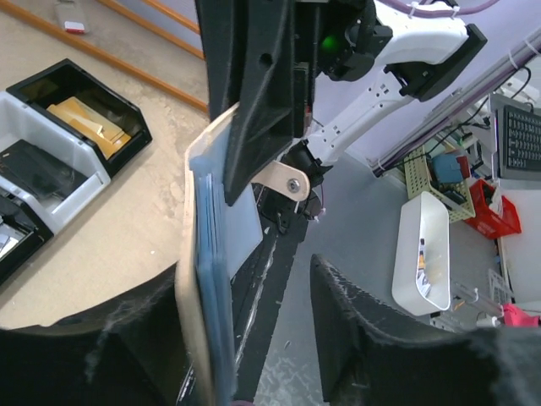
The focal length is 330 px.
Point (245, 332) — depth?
Looks like 55.3 centimeters.
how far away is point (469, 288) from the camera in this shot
I'd say 91.1 centimeters.
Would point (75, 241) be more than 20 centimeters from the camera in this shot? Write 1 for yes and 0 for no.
1
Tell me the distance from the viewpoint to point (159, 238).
About 56.1 centimeters from the camera.
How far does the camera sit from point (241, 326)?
Close to 55.5 centimeters.
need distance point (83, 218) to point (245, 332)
Roughly 32.1 centimeters in a straight line.
